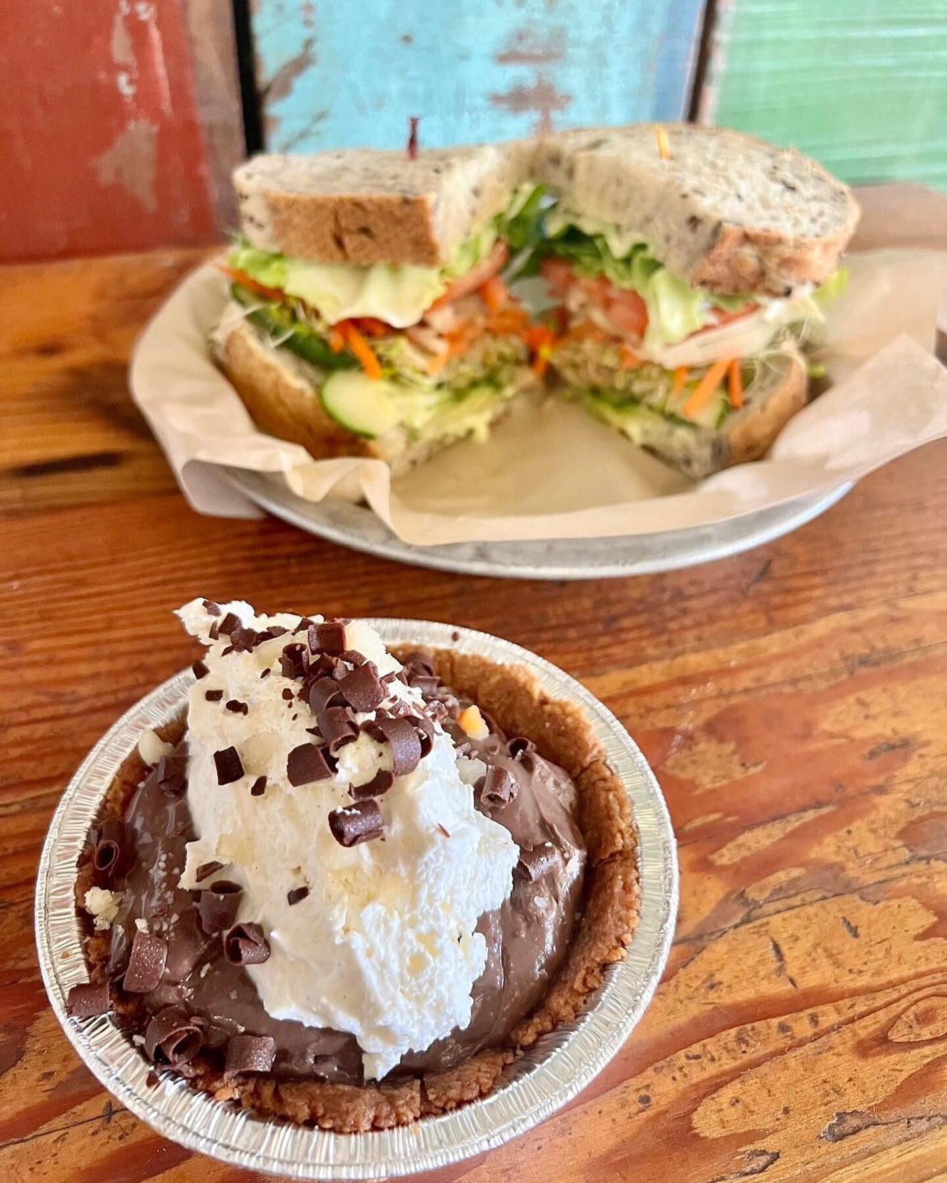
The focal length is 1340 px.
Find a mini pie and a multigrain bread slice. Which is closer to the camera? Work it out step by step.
Mini pie: pixel (353, 875), depth ~ 23.9 cm
Multigrain bread slice: pixel (705, 201), depth ~ 41.1 cm
Compare the depths: 23.9 < 41.1
Closer to the camera: mini pie
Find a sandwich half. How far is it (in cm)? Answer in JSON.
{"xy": [688, 280], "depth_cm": 41.7}
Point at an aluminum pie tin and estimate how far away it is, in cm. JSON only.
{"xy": [424, 1136], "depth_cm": 23.3}
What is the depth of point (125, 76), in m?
0.507
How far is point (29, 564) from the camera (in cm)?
36.2
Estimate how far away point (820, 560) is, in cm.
37.4
